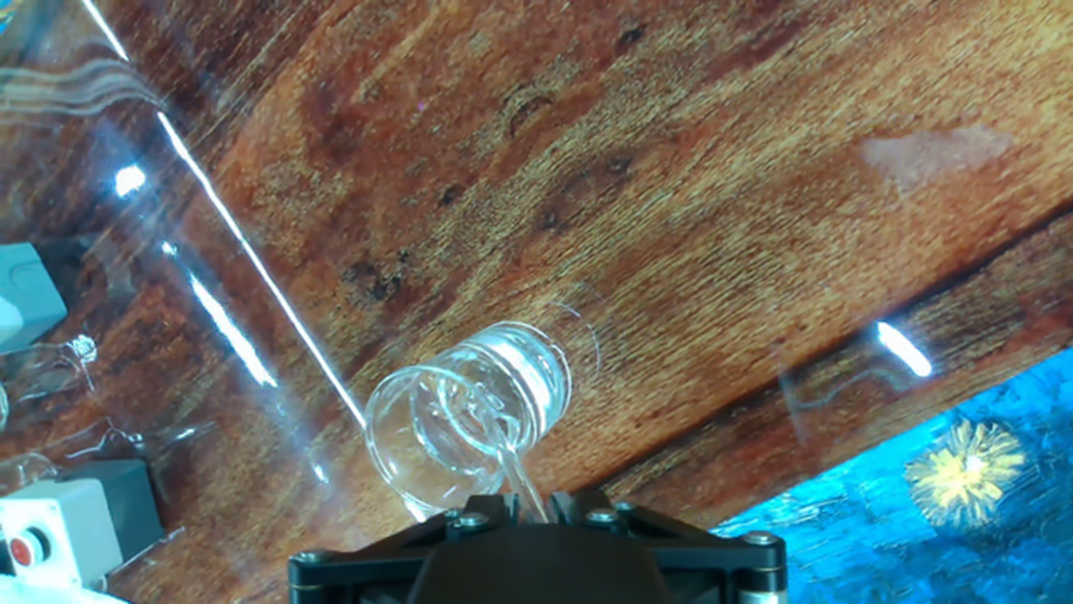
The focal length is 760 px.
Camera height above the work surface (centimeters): 44.6
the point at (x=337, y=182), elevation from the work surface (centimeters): 0.0
